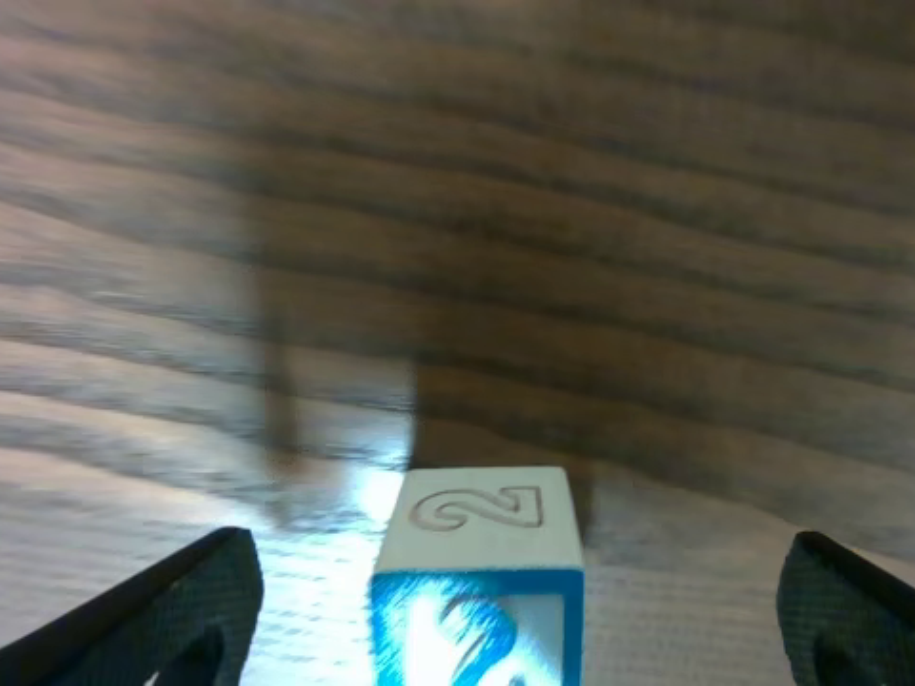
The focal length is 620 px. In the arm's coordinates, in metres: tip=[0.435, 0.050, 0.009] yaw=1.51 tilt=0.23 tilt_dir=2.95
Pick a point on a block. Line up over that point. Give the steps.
Block: pixel (477, 587)
Going straight down, the gripper lands at: (508, 562)
Gap right in the picture ≈ -0.004 m
Gap up in the picture ≈ 0.005 m (measured in the arm's xy plane; from this camera angle, the point appears below the landing spot)
Picture right, in the arm's axes = (cos(yaw), sin(yaw)) = (cos(1.51), sin(1.51)) = (0.061, 0.998)
Picture up, in the arm's axes = (-sin(yaw), cos(yaw)) = (-0.998, 0.061)
Move = gap right · picture right + gap up · picture up = -0.004 · (0.061, 0.998) + 0.005 · (-0.998, 0.061) = (-0.005, -0.004) m
Target = tip + move = (0.435, 0.050) + (-0.005, -0.004) = (0.430, 0.046) m
Distance to move = √((-0.005)² + (-0.004)²) = 0.006 m
Already lined up (within 0.02 m)? 0.006 < 0.02, so yes
